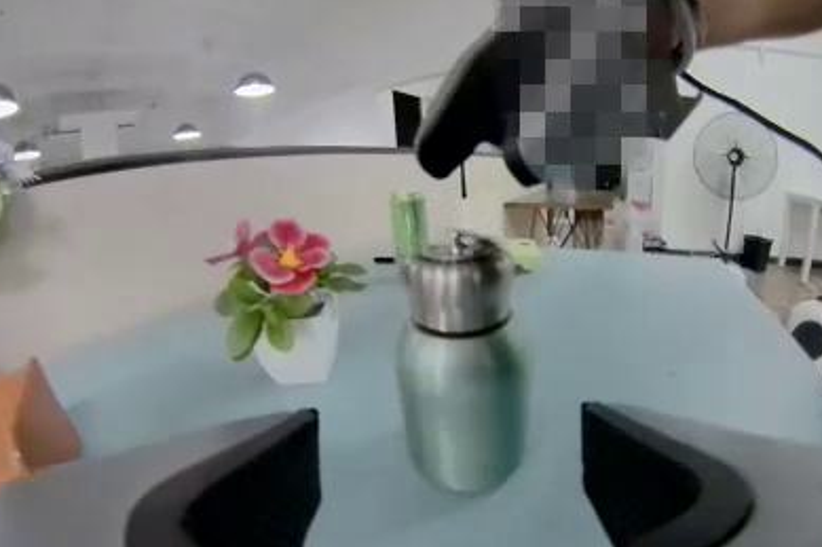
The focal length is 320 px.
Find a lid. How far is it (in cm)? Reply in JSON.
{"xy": [461, 279], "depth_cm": 12.9}
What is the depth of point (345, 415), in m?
0.226
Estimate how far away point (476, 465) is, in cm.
14.6
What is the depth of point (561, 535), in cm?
12.1
